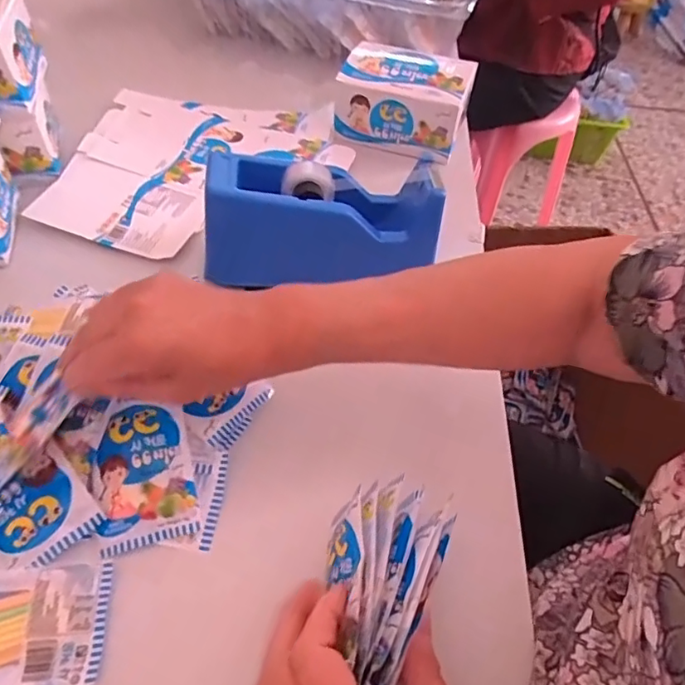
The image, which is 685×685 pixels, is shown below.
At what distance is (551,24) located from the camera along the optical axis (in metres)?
1.007

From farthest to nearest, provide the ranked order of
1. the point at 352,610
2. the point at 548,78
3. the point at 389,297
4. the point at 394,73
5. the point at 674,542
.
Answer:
the point at 548,78, the point at 394,73, the point at 389,297, the point at 352,610, the point at 674,542

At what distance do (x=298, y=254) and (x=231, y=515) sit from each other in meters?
0.218

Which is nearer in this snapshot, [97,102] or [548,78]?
[97,102]

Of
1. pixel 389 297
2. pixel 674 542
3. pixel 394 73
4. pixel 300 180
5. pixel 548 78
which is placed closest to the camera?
pixel 674 542

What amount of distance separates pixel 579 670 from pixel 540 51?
1109mm

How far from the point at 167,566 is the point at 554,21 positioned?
3.627 ft

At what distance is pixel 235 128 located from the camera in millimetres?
635

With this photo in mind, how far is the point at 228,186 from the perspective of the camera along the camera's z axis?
1.377ft

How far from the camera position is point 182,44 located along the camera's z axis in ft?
2.475

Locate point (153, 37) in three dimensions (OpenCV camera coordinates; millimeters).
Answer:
(-257, -416, 743)

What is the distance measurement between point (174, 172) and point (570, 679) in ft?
1.783

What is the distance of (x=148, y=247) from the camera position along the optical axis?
0.504 m

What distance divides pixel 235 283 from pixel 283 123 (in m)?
0.271

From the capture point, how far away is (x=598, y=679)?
257 mm

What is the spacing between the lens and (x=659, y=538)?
0.814ft

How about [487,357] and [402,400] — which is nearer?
[487,357]

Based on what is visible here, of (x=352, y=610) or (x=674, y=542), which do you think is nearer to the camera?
(x=674, y=542)

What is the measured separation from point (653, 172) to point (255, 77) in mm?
1710

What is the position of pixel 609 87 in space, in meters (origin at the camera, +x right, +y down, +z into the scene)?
(0.941, -0.897, 1.917)

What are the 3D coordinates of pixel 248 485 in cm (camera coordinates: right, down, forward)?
(-6.8, 10.3, 39.3)

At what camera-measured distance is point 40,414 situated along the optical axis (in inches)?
13.64

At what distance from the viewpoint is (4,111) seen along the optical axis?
494 mm
